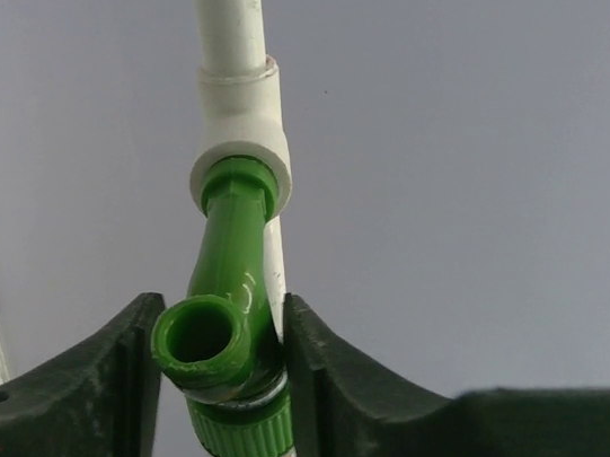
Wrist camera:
Laterally, the bright green faucet located at (230,304) lies away from the gripper tips by 0.3 centimeters right.
